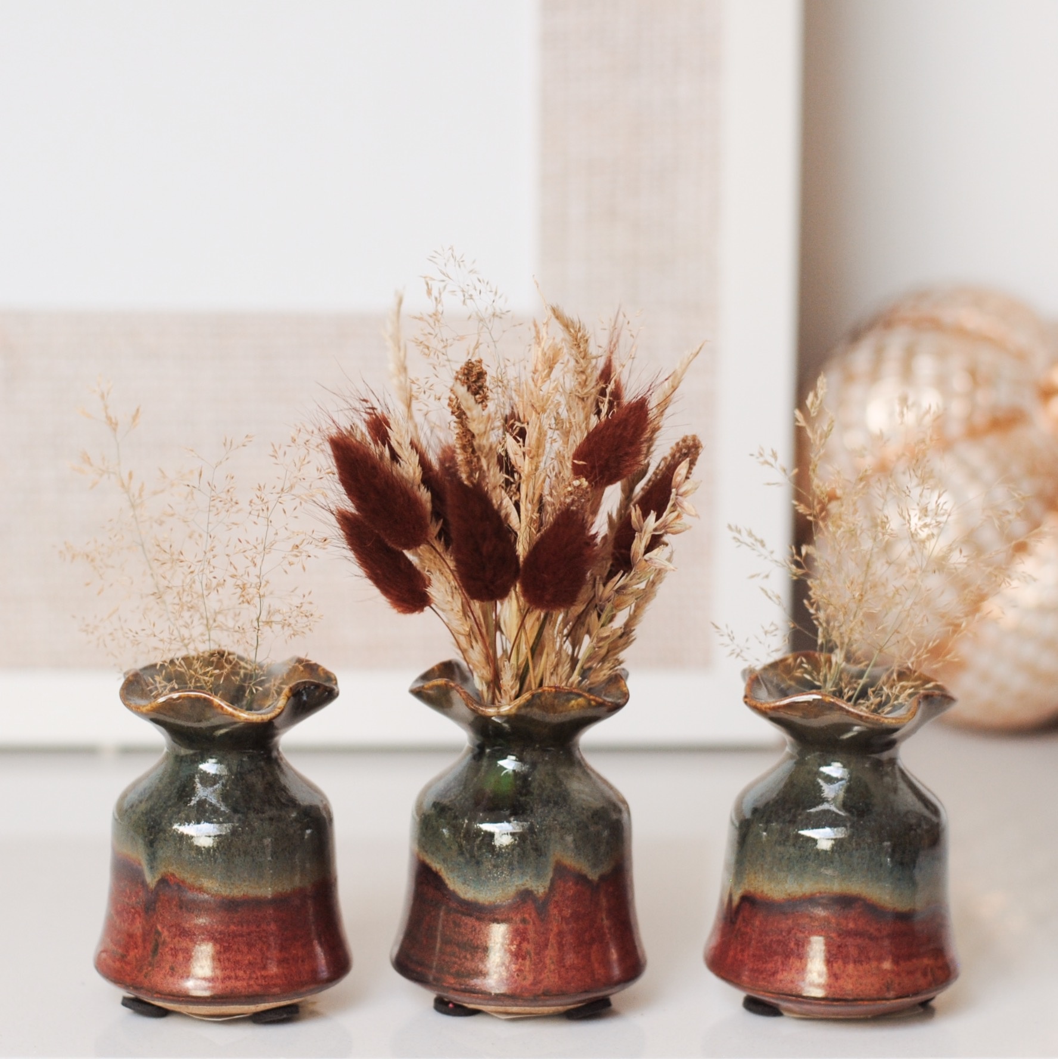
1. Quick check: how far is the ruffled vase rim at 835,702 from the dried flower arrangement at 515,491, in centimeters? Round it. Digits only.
10
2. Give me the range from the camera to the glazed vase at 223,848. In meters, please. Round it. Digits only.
0.50
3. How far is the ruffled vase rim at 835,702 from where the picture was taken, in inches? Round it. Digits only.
20
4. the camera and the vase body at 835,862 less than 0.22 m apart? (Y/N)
N.
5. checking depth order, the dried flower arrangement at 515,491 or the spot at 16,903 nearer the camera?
dried flower arrangement at 515,491
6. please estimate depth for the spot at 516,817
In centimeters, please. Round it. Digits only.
51
